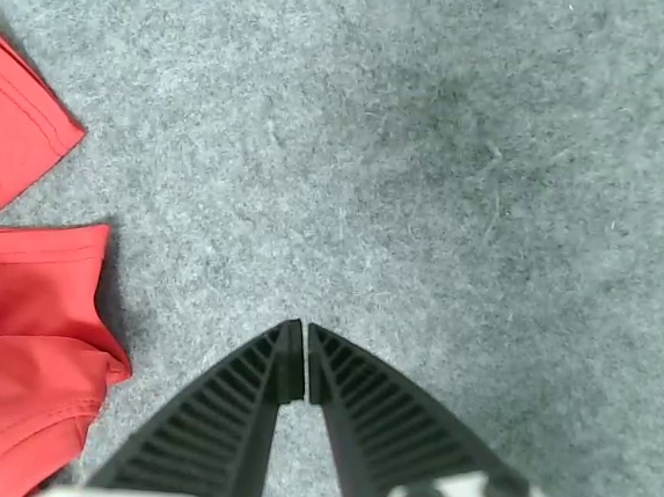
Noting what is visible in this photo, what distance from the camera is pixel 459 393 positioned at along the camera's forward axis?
0.831 feet

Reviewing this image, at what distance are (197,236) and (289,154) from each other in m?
0.063

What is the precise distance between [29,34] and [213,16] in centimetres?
10.0

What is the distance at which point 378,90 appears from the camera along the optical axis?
0.256 meters

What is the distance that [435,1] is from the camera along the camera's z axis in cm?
25.2

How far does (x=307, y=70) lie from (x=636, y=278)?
18.5 cm

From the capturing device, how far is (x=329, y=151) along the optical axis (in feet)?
0.848

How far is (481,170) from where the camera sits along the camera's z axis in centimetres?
25.0

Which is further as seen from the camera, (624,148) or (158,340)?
(158,340)

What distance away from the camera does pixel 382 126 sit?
0.255 m

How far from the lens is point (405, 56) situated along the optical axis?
25.4cm

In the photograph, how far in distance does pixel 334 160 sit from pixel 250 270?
0.069 metres

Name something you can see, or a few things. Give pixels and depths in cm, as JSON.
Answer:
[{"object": "red shirt", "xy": [23, 326], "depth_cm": 26.9}]

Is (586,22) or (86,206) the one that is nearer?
(586,22)

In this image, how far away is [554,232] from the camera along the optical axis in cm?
24.7

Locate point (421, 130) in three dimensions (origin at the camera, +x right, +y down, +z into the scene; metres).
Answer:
(0.043, -0.057, 0.253)

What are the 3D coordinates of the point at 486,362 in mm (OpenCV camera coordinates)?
(74, 55, 252)

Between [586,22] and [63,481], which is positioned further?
[63,481]
